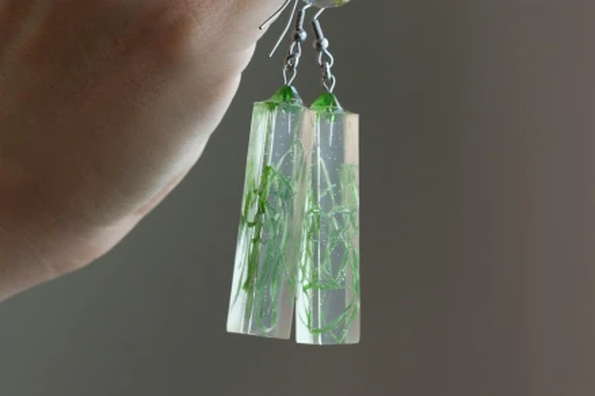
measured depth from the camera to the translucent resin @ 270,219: 0.338 m.
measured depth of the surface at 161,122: 0.329 m.
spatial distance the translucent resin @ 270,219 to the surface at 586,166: 0.154 m.
